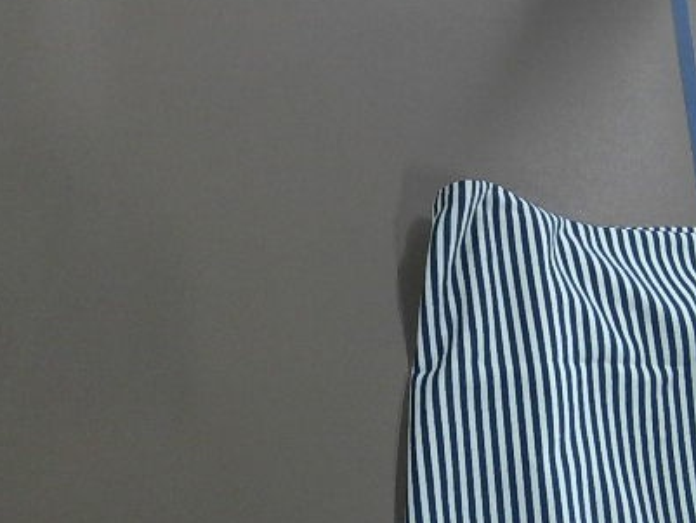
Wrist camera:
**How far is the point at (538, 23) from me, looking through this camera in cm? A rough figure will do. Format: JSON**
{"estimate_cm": 44}

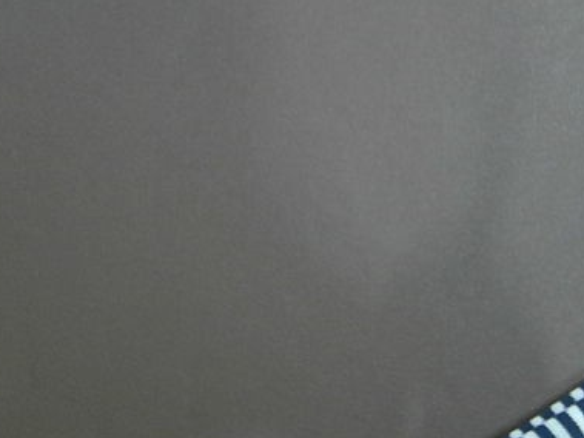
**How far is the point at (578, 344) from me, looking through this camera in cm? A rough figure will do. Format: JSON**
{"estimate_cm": 17}

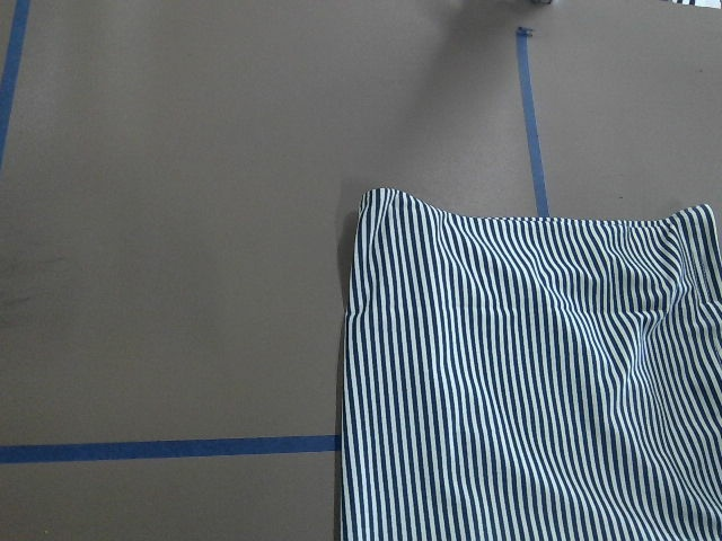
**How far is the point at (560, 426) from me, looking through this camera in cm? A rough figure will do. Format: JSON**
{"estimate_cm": 37}

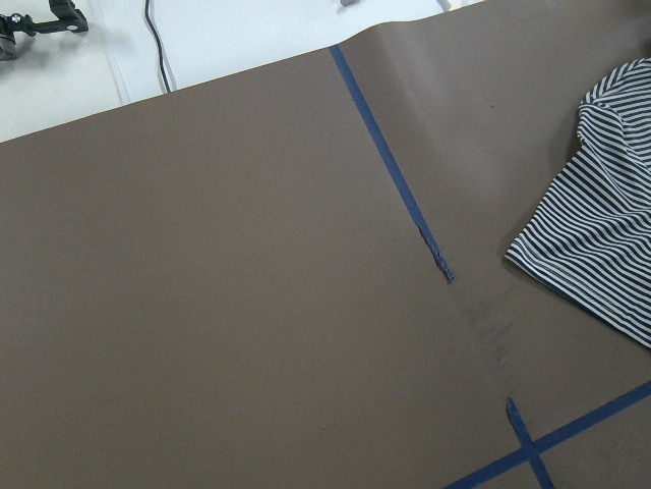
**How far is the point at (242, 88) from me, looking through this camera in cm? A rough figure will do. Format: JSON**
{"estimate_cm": 44}

